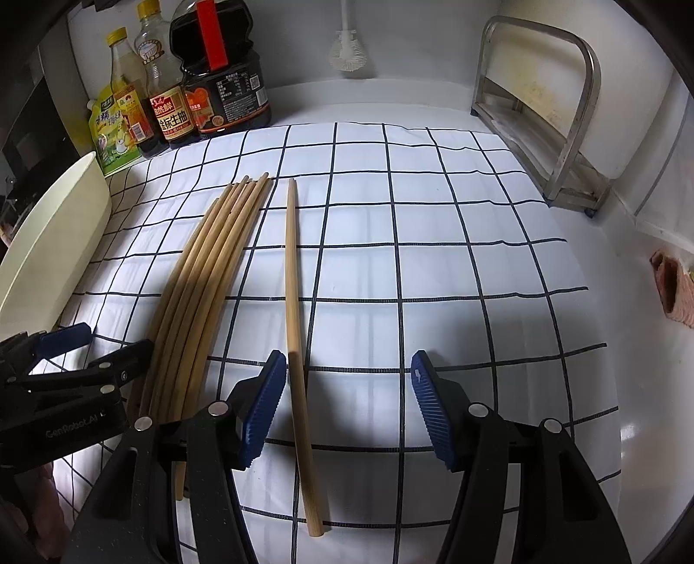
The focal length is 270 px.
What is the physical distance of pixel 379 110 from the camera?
0.290 meters

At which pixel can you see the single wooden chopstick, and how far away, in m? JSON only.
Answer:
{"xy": [295, 303], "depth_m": 0.147}

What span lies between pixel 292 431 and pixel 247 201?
170 millimetres

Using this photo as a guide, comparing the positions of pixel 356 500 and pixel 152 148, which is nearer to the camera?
pixel 356 500

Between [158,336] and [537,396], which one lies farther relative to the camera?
[158,336]

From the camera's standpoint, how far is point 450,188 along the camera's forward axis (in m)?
0.184

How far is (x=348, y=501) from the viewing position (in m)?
0.095

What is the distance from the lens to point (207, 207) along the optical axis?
0.659 feet

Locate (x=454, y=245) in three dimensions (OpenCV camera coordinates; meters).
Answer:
(0.068, -0.032, 0.158)

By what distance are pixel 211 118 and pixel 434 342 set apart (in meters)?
0.327

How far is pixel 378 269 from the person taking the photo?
0.513 feet

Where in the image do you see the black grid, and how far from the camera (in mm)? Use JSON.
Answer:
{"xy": [455, 243], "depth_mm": 159}

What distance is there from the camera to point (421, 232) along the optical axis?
0.166 metres

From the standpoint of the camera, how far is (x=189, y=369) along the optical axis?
0.416 ft

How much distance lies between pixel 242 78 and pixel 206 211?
0.173 meters

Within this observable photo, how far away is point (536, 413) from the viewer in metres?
0.101

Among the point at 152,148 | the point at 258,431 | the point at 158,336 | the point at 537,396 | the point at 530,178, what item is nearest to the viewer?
the point at 258,431

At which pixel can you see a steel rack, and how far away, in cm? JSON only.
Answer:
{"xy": [538, 113], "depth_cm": 16.3}

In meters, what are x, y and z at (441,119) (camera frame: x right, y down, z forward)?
(0.121, -0.229, 0.277)

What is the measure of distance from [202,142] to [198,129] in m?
0.052
